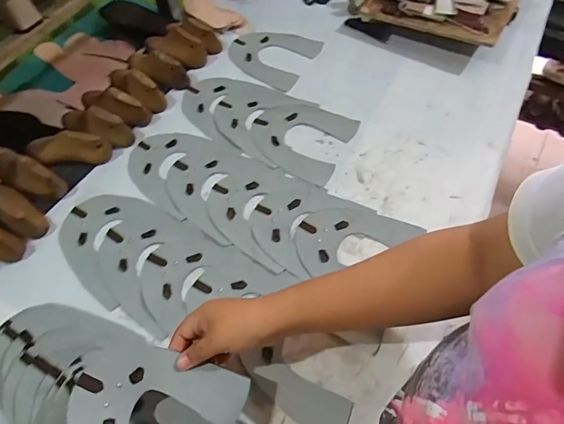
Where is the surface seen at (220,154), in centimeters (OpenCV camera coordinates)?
(-10.1, -9.4, 62.1)

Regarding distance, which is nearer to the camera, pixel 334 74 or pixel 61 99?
pixel 334 74

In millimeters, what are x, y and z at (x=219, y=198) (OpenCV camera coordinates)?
(-96, -21, 582)

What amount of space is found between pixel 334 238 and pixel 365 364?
0.557ft

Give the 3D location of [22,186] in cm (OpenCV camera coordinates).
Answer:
(-39.3, -3.8, 57.3)

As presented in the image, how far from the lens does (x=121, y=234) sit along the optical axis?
1.803ft

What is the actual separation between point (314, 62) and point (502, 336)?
63.7 centimetres

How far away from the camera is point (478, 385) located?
200mm

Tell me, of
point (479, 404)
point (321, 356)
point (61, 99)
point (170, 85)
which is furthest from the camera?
point (61, 99)

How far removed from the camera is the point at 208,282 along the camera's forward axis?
1.681 ft

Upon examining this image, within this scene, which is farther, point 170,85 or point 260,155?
point 170,85

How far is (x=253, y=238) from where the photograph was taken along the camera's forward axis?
21.35 inches

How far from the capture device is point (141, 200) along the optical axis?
1.898ft

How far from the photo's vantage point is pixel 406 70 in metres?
0.72

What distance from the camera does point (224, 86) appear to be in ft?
2.30

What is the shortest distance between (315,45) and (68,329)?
2.102 feet

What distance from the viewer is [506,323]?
0.20 meters

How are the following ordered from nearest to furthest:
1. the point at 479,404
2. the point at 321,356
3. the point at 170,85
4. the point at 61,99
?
the point at 479,404 < the point at 321,356 < the point at 170,85 < the point at 61,99

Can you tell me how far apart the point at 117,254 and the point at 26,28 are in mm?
427

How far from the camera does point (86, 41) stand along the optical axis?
38.86 inches

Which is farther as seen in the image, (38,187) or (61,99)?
(61,99)

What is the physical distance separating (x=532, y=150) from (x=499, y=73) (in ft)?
3.08

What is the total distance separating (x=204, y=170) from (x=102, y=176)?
162 mm
